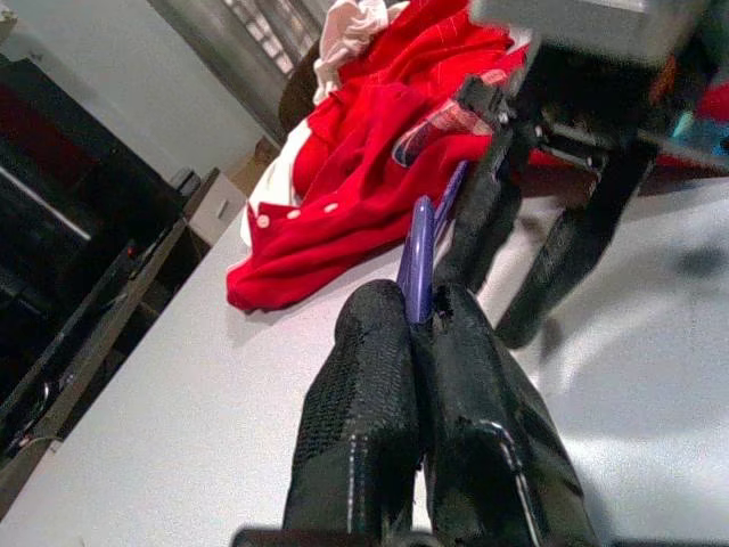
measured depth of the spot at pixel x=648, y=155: 14.9 centimetres.
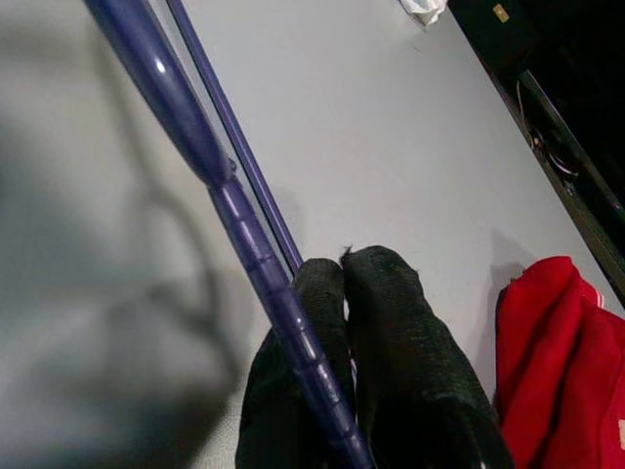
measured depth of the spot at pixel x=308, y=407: 5.7 centimetres.
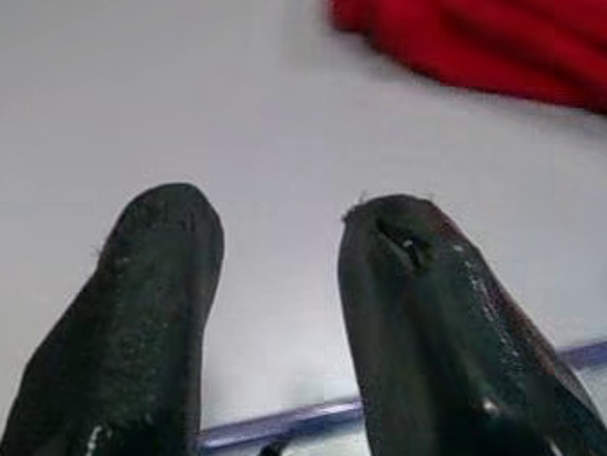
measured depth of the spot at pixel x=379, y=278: 8.6 centimetres.
